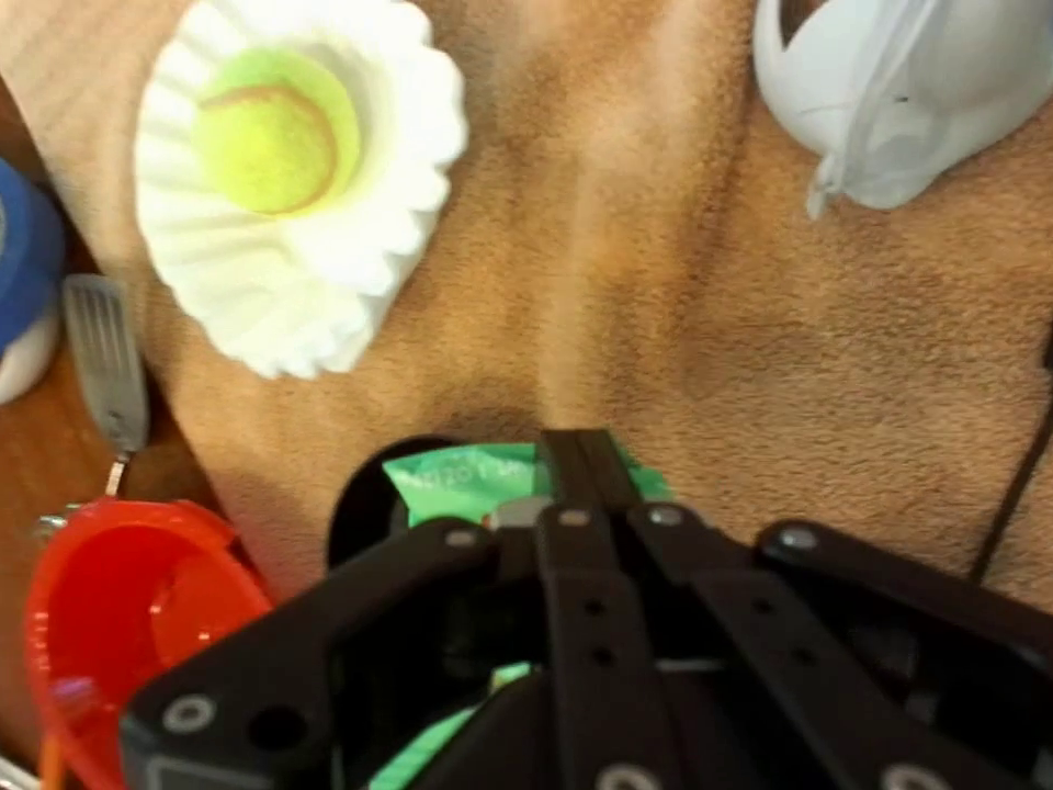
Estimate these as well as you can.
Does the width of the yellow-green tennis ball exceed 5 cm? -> yes
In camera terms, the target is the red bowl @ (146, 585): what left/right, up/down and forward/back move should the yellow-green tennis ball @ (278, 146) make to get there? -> left 8.4 cm, down 18.6 cm, forward 10.3 cm
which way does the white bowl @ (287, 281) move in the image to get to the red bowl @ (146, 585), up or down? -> down
